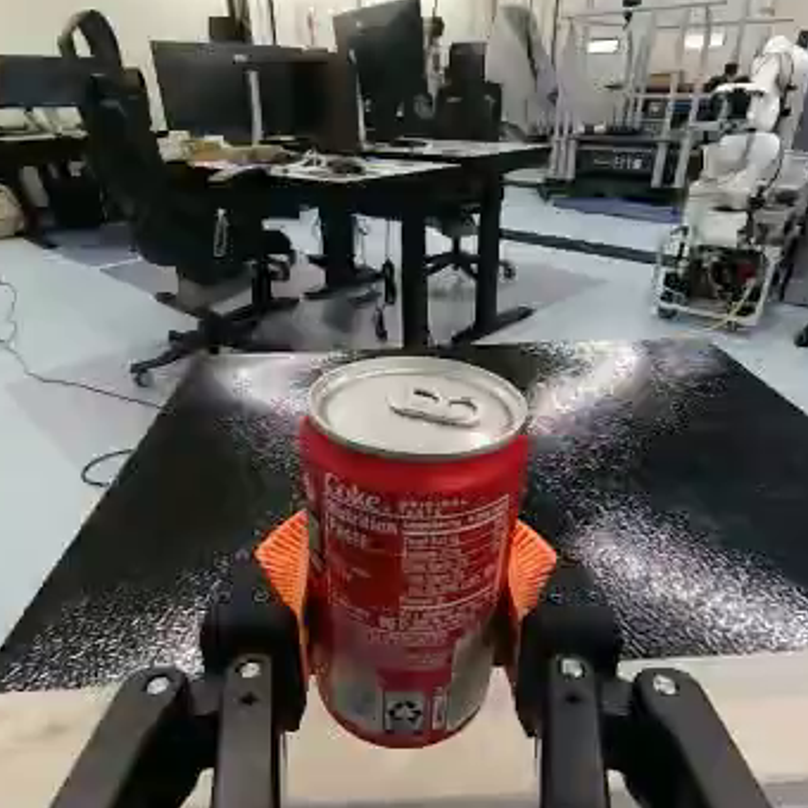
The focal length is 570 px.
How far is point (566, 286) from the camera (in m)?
3.319
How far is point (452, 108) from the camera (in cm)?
250.2
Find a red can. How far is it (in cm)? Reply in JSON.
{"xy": [414, 445], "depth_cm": 12.9}
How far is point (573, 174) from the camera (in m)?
5.551
